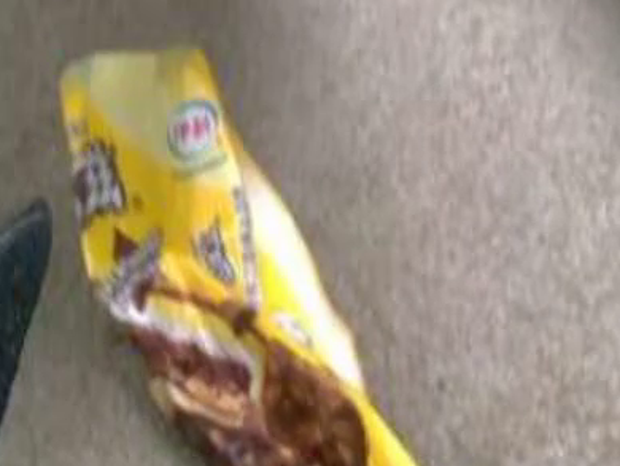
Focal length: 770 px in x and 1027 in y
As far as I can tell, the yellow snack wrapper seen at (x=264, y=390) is 0.252 metres from the camera.
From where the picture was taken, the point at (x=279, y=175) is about 0.323 metres away.
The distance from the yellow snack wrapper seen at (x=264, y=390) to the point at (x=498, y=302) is 0.106 metres.
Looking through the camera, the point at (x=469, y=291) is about 0.307 metres away.
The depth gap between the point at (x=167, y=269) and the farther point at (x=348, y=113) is 0.073 metres.
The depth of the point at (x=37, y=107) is 0.325 metres.
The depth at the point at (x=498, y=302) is 0.306 metres.
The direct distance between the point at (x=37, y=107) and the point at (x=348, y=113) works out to 0.132 metres.
